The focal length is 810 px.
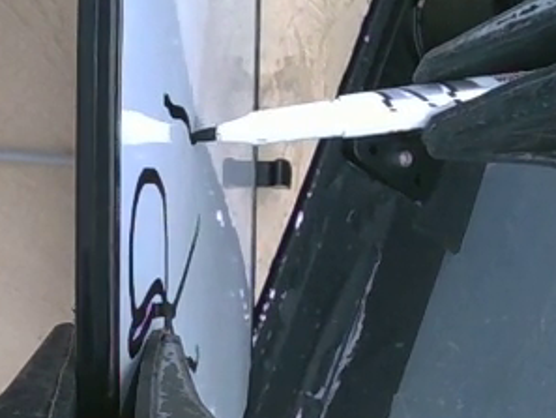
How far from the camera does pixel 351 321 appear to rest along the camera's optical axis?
0.468 meters

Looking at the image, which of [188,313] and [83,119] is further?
[188,313]

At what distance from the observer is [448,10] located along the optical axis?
45.9 cm

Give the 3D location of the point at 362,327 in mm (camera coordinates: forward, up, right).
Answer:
(473, -68, 46)

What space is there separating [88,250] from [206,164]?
9.8 centimetres

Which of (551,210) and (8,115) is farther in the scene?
(551,210)

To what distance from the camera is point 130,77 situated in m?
0.115

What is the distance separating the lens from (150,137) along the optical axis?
0.431 ft

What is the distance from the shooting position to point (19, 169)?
1.131ft

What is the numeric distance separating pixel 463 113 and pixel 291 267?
0.268 m

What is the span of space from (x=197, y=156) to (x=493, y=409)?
0.420 meters

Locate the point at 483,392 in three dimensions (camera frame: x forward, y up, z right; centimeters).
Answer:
(54.1, -11.8, 12.9)

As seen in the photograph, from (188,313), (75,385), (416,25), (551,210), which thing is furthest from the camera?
(551,210)

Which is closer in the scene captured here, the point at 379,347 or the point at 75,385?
the point at 75,385

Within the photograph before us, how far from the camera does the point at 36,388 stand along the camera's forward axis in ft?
0.345

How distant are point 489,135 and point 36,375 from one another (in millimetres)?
116

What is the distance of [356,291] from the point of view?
1.543 ft

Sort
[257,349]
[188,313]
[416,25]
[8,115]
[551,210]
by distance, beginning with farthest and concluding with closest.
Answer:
[551,210], [416,25], [257,349], [8,115], [188,313]

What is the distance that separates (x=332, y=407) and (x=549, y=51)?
31.8cm

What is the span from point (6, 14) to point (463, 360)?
0.350 m

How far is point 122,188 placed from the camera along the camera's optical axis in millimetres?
113

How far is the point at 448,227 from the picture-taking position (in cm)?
51.7

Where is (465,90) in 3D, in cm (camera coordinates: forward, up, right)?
(18.3, 2.6, 4.0)
